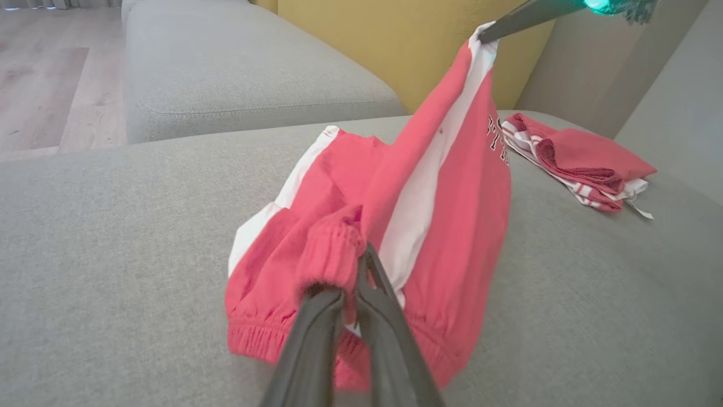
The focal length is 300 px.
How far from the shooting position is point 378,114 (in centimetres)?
67.9

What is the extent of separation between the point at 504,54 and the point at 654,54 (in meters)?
0.331

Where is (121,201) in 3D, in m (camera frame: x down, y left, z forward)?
(-0.003, 0.206, 0.247)

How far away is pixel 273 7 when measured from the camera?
1.416m

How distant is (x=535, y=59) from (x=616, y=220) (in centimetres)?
56.5

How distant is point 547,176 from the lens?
1.286ft

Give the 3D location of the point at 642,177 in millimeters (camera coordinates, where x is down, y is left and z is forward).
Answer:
(-36, -386, 421)

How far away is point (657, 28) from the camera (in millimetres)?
618

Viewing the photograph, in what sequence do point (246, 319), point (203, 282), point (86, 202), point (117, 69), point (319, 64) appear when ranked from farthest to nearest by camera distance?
point (117, 69)
point (319, 64)
point (86, 202)
point (203, 282)
point (246, 319)

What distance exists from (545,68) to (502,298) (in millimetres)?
769

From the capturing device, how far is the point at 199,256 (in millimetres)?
212

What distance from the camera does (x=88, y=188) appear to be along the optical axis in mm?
257

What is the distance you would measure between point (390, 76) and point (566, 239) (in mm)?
632

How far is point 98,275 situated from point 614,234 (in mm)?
472

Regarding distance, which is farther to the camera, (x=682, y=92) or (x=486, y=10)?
(x=682, y=92)

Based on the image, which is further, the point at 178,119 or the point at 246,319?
the point at 178,119

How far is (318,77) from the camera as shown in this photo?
650 millimetres

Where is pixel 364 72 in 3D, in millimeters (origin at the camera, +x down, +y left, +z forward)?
(-321, -6, 765)

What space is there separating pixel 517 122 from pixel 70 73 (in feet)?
6.241

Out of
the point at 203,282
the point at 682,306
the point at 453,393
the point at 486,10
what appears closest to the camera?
the point at 453,393

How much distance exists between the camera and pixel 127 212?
237 mm

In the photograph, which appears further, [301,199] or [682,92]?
[682,92]

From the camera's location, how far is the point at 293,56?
72.2 centimetres
